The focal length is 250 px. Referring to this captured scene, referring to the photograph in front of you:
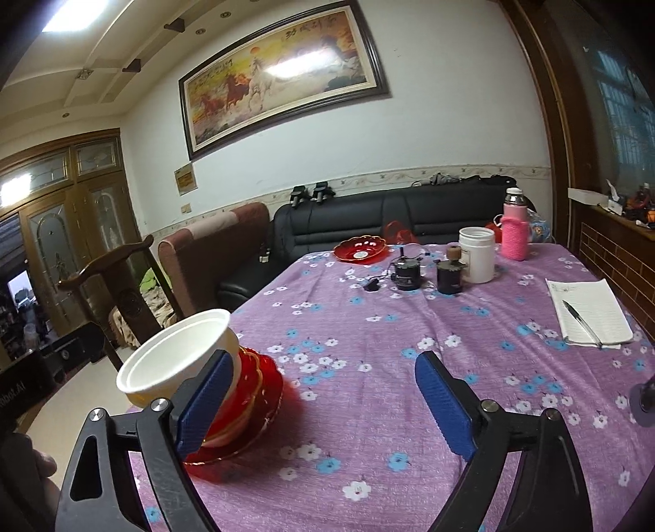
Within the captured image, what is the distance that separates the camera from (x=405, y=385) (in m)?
0.294

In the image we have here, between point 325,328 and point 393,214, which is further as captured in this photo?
point 393,214

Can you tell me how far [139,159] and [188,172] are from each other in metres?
1.035

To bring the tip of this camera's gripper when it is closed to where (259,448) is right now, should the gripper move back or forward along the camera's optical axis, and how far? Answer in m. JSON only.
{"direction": "forward", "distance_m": 0.112}

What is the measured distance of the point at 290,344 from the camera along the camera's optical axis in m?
0.429

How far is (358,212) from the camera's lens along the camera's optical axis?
157.2cm

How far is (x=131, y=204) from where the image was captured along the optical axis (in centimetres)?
250.0

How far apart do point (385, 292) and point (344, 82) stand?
5.609 ft

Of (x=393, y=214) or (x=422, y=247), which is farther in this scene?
(x=393, y=214)

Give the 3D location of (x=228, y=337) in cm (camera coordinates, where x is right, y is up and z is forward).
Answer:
(-8.9, -5.1, 22.1)

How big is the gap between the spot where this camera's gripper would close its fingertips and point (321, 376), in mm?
236

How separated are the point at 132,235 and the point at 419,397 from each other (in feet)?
11.749

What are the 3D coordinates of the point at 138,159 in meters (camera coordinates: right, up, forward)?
(-2.375, 1.581, 2.275)

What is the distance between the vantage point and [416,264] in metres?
0.505

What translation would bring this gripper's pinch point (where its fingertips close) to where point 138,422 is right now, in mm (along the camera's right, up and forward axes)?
(-62, -10, -72)

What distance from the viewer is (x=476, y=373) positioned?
27.4cm

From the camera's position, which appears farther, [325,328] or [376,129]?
[376,129]

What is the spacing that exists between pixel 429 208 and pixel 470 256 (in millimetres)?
1091

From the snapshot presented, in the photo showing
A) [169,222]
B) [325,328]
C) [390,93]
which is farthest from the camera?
[169,222]

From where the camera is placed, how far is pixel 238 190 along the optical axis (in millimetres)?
2064

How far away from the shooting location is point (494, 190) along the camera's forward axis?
4.100 ft

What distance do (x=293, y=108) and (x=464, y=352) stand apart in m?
1.979

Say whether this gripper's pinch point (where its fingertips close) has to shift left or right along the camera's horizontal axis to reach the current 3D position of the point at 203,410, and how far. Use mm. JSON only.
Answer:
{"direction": "left", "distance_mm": 46}

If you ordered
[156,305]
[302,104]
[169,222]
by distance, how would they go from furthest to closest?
[169,222]
[156,305]
[302,104]

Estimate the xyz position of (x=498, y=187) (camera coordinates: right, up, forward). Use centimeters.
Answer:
(112.7, 61.4, 124.3)

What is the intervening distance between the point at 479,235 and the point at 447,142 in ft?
4.522

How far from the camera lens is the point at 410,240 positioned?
38.12 inches
